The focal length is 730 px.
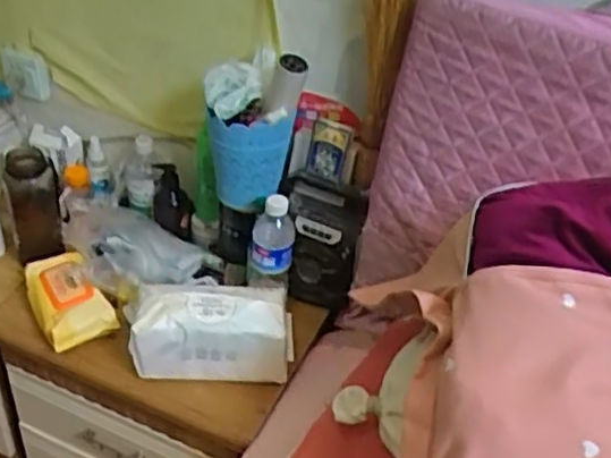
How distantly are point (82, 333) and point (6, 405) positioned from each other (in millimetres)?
285

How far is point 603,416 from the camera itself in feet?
2.076

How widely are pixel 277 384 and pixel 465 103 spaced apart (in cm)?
47.2

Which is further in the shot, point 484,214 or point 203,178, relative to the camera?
point 203,178

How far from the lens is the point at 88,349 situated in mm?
1066

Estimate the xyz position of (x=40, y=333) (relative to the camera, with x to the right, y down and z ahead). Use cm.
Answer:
(-39.7, 15.7, 107.8)

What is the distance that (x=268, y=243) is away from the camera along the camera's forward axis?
3.525ft

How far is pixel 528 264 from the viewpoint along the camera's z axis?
0.727 m

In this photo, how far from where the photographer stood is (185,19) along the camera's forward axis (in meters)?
1.176

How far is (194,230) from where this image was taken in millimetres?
1272

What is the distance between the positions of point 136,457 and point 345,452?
0.411 meters

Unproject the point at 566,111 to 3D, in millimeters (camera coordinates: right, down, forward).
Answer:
(310, -140, 892)

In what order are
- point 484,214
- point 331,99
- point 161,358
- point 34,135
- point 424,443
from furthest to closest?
point 34,135 → point 331,99 → point 161,358 → point 484,214 → point 424,443

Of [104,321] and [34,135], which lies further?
[34,135]

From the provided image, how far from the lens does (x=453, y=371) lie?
686 mm

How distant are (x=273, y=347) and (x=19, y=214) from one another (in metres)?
0.472

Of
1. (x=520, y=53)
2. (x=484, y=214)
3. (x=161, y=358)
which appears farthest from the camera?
(x=161, y=358)

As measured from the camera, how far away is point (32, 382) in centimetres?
115.6

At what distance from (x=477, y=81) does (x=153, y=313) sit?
20.68 inches

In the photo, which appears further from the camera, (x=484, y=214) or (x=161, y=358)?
(x=161, y=358)

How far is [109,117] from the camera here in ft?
4.266

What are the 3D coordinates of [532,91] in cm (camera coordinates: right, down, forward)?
(27.7, -16.8, 91.3)

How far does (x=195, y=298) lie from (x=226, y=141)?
229mm
